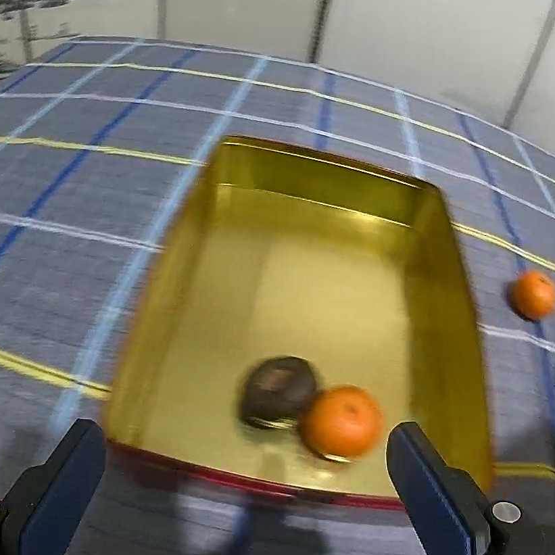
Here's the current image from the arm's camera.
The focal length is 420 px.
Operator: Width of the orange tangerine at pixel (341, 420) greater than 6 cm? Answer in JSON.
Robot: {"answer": false}
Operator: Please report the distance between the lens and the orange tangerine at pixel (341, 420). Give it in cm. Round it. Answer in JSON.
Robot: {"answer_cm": 19}
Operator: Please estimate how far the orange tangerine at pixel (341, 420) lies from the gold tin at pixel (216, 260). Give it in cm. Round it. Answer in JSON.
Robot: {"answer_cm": 14}
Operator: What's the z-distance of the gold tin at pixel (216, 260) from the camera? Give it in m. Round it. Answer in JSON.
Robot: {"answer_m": 0.28}
